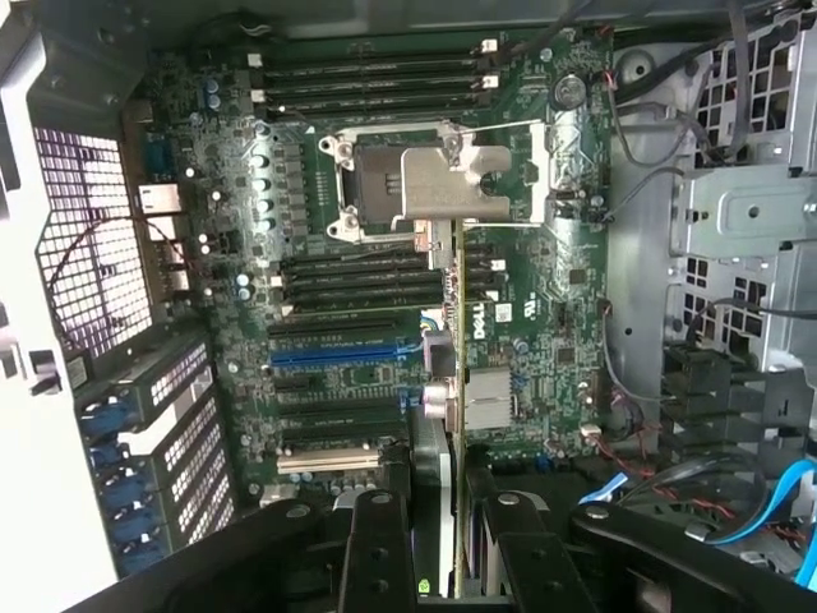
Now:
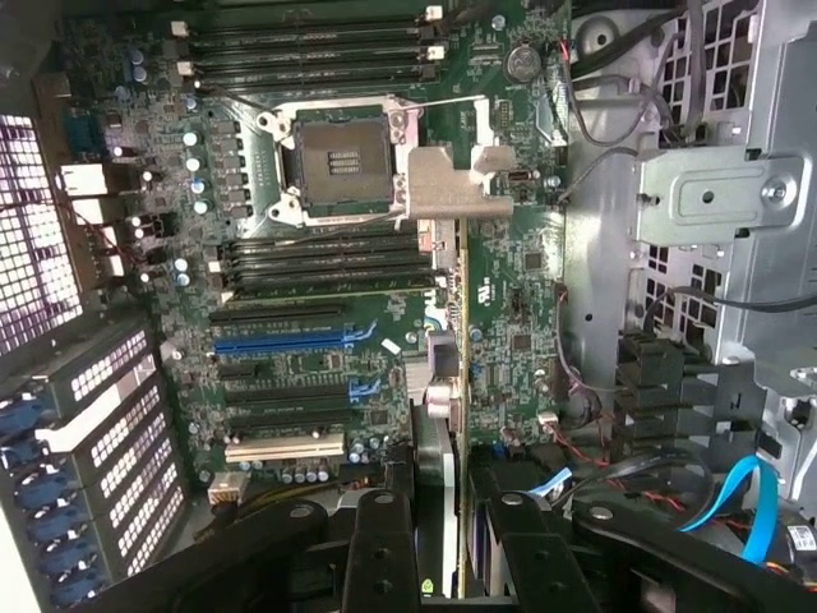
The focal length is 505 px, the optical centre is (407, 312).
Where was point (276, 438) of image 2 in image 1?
[326, 450]
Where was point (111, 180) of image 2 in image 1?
[184, 199]
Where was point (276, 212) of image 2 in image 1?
[334, 230]
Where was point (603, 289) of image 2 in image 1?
[642, 304]
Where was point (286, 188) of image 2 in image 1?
[345, 207]
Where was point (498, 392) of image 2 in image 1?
[542, 405]
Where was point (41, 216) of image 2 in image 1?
[122, 232]
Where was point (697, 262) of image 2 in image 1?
[740, 275]
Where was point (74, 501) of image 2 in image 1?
[150, 503]
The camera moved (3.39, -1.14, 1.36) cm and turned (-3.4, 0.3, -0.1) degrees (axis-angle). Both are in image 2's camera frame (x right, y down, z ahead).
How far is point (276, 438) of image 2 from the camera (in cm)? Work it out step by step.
Match in image 1: (326, 450)
Lens distortion: small
With the camera's turn undone = (326, 450) rotated by (3.4, -0.3, 0.1) degrees = (324, 418)
Parallax in x = 324 − 276 = 48 px
Pixels from centre = 324 − 407 = -83 px
Depth = (focal length × move right − pixels from centre × move ahead) / parallax = (505 × 3.39 − (-83) × 1.36) / 48 = (1711.95 − (-112.88)) / 48 = 1824.83 / 48 = 38.0 cm
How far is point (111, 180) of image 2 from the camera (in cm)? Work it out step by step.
Match in image 1: (184, 199)
Lens distortion: small
With the camera's turn undone = (184, 199) rotated by (3.4, -0.3, 0.1) degrees = (178, 166)
Parallax in x = 178 − 111 = 67 px
Pixels from centre = 178 − 407 = -229 px
Depth = (focal length × move right − pixels from centre × move ahead) / parallax = (505 × 3.39 − (-229) × 1.36) / 67 = (1711.95 − (-311.44)) / 67 = 2023.39 / 67 = 30.2 cm
